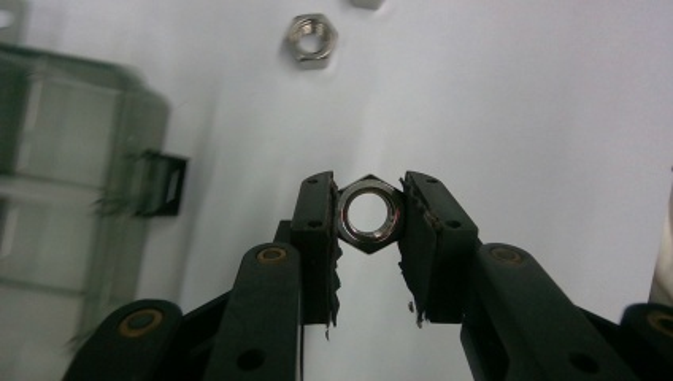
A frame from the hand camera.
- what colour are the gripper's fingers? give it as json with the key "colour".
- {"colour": "black"}
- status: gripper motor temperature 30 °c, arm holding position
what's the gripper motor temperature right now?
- 30 °c
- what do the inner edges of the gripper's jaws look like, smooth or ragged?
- they look ragged, with torn bits hanging off them.
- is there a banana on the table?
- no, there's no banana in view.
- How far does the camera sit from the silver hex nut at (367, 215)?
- 162 mm
